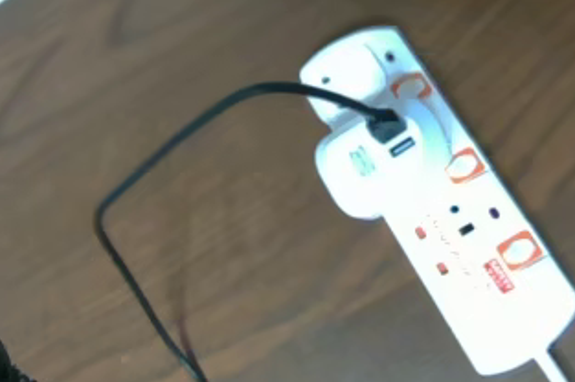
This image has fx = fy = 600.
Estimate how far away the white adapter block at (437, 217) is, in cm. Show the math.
True size ≈ 20.7 cm
Edge pixels: (321, 50), (534, 356)
Size in the image = sqrt((534 - 321)^2 + (356 - 50)^2) = 373 px
Depth = focal length * true size / size in the image = 600 * 20.7 / 373 = 33.3 cm
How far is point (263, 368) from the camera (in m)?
0.37
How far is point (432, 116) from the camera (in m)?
0.32
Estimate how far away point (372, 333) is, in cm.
35.3
